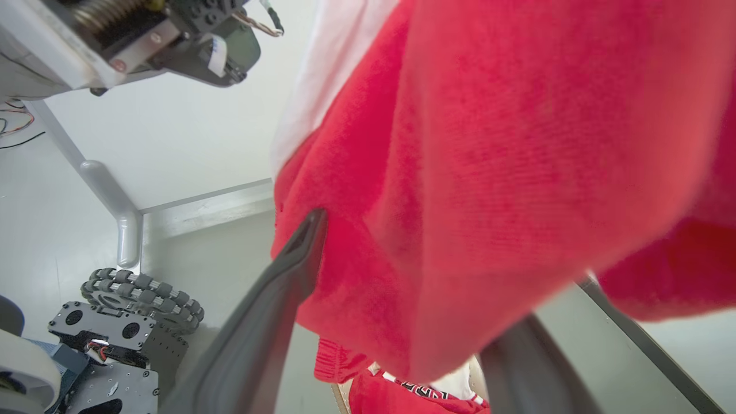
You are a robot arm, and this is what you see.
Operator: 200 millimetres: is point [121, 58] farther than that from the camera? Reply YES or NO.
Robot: NO
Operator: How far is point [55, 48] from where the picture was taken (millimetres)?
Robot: 78 millimetres
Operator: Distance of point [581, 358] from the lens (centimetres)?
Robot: 65.0 centimetres
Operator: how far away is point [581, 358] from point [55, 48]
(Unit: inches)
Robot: 35.4 inches
